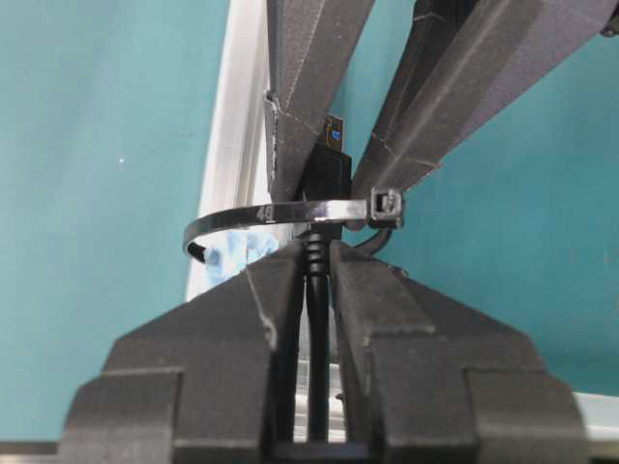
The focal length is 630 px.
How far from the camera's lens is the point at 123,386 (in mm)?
72

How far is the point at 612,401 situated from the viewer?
202 millimetres

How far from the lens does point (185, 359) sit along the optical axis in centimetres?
7.6

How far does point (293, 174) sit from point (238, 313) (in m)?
0.052

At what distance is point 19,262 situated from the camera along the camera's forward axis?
20.2 cm

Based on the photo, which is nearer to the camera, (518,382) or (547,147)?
(518,382)

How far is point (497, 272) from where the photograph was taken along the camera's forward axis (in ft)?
0.788

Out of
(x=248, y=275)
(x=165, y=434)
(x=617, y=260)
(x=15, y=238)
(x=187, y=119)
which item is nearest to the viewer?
(x=165, y=434)

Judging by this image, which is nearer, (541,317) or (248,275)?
(248,275)

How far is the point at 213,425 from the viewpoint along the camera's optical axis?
0.220 feet

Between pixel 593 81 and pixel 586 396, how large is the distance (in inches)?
5.88

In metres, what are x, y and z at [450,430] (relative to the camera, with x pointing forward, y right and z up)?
(0.067, 0.015, -0.020)

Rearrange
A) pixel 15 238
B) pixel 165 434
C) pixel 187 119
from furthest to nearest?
pixel 187 119, pixel 15 238, pixel 165 434

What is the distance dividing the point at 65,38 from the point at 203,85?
0.171ft

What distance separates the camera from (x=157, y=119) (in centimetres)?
22.7

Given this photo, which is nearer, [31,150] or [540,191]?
[31,150]

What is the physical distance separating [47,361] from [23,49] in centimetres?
11.1

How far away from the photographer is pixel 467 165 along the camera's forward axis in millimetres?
252

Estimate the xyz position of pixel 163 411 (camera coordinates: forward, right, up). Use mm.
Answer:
(68, -15, -19)

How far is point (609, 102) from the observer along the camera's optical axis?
278 mm

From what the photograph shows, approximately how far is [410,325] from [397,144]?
53 mm

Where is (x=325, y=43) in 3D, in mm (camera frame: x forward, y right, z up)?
(108, 3, 34)
